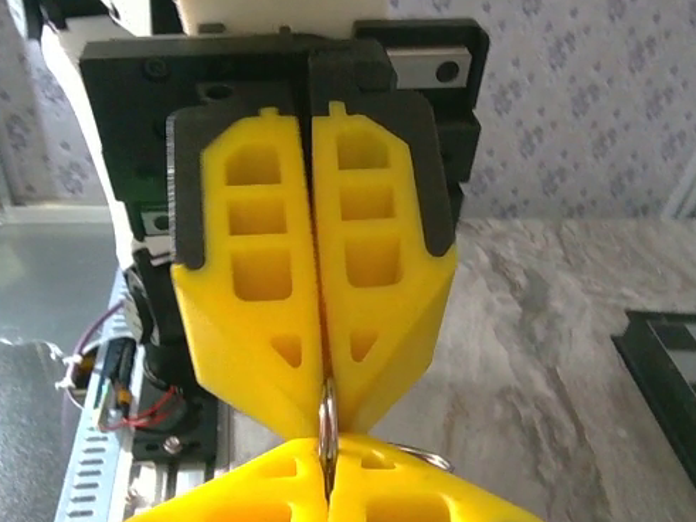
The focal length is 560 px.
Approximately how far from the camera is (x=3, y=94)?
0.642m

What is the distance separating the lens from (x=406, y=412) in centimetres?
52.0

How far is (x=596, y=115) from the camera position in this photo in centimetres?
79.6

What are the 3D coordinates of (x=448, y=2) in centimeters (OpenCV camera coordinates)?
(12.0, -30.9, 66.2)

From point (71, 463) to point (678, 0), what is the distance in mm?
855

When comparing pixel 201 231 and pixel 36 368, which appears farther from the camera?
pixel 36 368

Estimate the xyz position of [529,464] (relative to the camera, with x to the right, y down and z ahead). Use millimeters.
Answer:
(158, 178, 492)

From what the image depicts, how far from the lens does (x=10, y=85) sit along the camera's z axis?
638 mm

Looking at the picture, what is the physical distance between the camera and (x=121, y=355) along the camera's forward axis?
0.538 metres

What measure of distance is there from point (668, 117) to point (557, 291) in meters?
0.346

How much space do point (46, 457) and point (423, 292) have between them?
460mm

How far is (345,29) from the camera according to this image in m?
0.144

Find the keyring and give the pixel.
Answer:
[326, 413]

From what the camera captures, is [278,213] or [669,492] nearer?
[278,213]

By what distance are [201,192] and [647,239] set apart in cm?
83.8

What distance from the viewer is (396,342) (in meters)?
0.096

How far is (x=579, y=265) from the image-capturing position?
735mm

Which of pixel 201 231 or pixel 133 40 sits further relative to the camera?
pixel 133 40
